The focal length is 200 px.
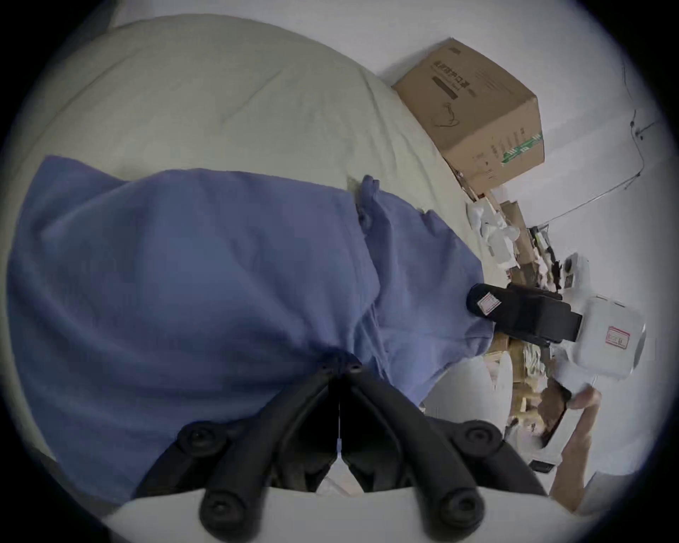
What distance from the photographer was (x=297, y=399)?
6.6 centimetres

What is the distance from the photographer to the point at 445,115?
0.57 metres

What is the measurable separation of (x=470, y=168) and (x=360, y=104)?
2.265 feet

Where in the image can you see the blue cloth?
(202,275)

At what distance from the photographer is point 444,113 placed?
1.888 feet

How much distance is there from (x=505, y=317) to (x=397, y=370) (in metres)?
0.12

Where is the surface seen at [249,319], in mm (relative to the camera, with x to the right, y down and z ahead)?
(-45, 23, 93)

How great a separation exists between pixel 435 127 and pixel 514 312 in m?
0.82

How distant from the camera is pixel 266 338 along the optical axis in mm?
97

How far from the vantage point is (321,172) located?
0.16 meters

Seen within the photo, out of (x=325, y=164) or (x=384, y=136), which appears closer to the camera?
(x=325, y=164)

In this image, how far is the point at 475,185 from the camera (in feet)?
2.70

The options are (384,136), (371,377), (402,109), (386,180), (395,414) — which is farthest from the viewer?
(402,109)

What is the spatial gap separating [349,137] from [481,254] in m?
0.45

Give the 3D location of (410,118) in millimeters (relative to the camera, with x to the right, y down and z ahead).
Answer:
(243, -530, 535)

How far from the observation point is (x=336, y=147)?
0.595 feet

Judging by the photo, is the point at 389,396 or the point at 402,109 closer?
the point at 389,396

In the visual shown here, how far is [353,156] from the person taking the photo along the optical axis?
0.623 ft
